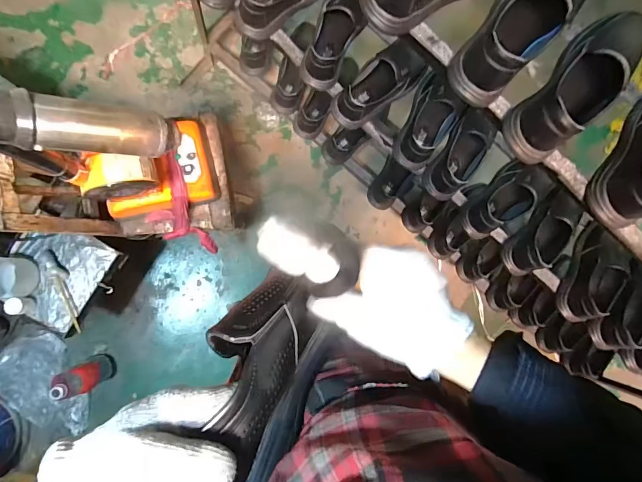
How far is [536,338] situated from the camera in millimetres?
1270

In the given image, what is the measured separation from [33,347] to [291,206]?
84.7cm

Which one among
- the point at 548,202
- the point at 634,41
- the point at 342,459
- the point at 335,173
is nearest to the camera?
the point at 342,459

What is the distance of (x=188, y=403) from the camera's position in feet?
0.835

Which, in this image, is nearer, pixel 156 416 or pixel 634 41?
pixel 156 416

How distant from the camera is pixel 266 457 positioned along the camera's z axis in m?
0.272

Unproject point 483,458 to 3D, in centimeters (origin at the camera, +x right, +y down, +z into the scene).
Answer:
(9.1, 12.1, 20.9)

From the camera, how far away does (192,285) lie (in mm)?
1189

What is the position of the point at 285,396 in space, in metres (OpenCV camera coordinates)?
(-0.028, 0.122, 0.294)

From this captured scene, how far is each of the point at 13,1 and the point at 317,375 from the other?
1.571 m

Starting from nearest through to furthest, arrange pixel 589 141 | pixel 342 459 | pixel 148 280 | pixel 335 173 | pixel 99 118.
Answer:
pixel 342 459, pixel 99 118, pixel 148 280, pixel 335 173, pixel 589 141

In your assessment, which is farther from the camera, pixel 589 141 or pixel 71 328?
pixel 589 141

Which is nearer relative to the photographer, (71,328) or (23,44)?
(71,328)

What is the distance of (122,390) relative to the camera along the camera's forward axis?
1145mm

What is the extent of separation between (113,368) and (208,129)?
779mm

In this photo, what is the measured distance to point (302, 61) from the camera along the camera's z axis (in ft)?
2.722

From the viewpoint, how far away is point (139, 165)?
68.9 centimetres

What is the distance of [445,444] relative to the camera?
225 millimetres

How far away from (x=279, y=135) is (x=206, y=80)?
0.297 meters

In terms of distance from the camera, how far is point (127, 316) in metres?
1.154

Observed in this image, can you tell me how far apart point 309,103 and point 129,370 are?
99.2 centimetres

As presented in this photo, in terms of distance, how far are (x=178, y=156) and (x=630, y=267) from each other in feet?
3.478

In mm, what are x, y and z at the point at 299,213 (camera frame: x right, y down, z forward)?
(-68, -89, 1199)
